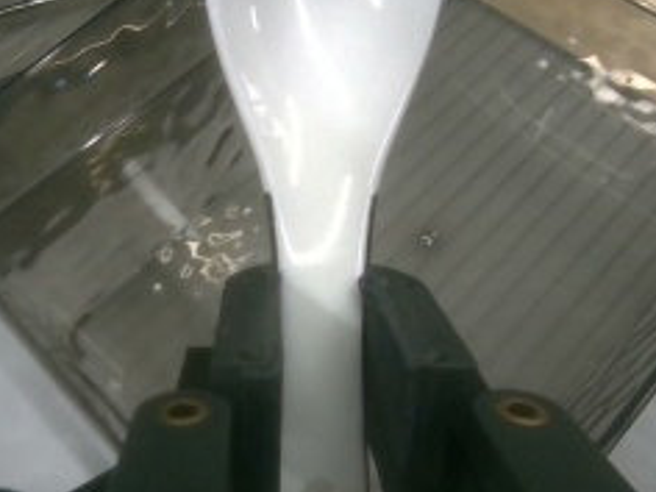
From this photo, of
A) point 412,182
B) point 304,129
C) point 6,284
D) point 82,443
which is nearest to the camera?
point 304,129

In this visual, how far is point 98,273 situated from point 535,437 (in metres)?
0.193

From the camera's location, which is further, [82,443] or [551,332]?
[551,332]

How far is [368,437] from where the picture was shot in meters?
0.086

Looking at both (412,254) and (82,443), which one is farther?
(412,254)

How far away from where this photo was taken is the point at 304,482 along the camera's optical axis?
0.282 feet

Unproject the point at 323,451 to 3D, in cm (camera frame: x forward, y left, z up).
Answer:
(8.6, 0.1, -3.0)

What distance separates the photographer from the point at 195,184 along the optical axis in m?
0.243

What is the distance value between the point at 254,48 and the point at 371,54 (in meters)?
0.017

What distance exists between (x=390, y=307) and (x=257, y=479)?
28 mm

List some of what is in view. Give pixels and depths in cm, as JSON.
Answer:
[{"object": "white spoon", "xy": [318, 148], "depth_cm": 8.8}]

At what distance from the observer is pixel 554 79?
0.286 m

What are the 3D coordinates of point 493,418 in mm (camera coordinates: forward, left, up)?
(68, -18, -19)

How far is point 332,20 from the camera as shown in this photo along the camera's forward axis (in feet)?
0.297

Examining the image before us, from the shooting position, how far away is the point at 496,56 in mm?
290

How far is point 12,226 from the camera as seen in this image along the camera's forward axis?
0.167 meters

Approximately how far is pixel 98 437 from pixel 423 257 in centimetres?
14.0

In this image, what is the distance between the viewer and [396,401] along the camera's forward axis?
0.075m
